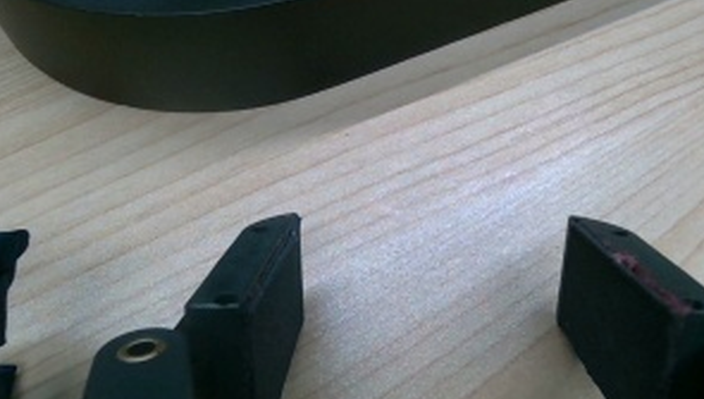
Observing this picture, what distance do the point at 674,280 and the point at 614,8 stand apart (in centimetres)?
12.0

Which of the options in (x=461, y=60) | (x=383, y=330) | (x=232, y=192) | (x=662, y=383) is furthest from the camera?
(x=461, y=60)

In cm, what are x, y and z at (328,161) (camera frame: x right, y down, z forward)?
(-0.6, -0.9, 12.9)

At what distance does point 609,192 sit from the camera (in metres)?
0.12

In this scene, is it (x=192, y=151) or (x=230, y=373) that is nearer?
(x=230, y=373)

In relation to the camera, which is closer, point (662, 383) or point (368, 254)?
point (662, 383)

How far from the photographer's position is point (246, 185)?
127 mm

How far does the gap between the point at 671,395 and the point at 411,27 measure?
106 millimetres

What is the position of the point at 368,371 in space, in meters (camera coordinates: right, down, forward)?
(0.003, 0.034, 0.100)

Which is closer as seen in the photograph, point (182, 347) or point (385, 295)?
point (182, 347)

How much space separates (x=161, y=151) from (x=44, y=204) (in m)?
0.03

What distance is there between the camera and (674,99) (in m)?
0.14

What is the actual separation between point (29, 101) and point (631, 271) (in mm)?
151

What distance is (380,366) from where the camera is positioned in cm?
10.1

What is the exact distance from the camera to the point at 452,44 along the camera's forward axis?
15.1 cm

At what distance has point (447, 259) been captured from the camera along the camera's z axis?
113 mm

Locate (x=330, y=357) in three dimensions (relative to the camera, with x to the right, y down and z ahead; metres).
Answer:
(-0.004, 0.031, 0.102)

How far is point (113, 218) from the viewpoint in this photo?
0.404 ft

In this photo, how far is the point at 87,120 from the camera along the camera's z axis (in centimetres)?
14.0

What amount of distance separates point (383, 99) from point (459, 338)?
0.222 ft

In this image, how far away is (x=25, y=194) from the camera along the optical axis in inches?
5.04

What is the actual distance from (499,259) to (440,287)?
0.050ft

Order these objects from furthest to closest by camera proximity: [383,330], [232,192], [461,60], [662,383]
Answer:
1. [461,60]
2. [232,192]
3. [383,330]
4. [662,383]
